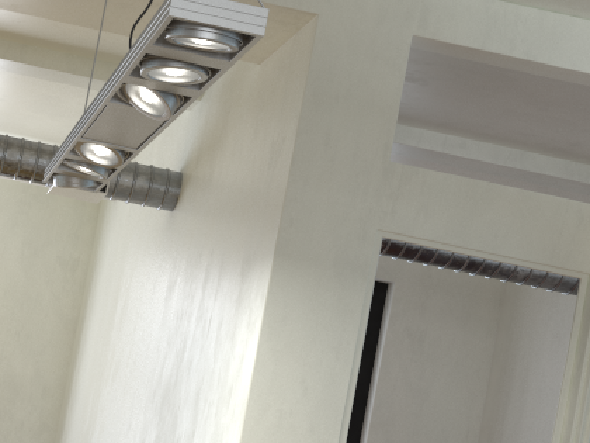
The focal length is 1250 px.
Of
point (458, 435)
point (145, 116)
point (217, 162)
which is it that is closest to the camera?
point (145, 116)

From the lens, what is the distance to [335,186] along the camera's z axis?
7245 millimetres

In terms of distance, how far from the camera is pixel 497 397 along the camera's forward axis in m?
14.7

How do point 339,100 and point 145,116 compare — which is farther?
point 339,100

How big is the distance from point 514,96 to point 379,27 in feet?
7.07

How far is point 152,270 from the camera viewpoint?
33.6 feet

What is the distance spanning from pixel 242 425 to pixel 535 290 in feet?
26.6

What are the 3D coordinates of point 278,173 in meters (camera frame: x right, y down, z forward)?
(-0.10, -0.27, 7.37)

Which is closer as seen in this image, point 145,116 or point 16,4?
point 145,116

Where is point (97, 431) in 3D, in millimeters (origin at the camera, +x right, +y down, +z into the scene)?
(-1697, 1850, 10998)

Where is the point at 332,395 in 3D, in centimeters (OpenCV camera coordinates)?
(20, 96, 708)

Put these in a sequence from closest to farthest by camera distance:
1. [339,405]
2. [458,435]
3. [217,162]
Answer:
[339,405] → [217,162] → [458,435]

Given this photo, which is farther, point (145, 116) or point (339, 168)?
point (339, 168)

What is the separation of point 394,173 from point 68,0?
2164mm

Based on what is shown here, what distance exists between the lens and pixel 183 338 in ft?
28.5

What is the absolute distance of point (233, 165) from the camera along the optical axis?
841cm

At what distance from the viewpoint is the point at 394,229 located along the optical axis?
24.0 ft

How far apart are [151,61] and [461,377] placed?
11.0 meters

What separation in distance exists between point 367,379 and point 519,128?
532cm

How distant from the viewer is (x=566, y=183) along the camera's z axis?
10.9 m

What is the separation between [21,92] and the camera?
428 inches

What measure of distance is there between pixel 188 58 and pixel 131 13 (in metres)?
3.55

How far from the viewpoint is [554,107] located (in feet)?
31.1
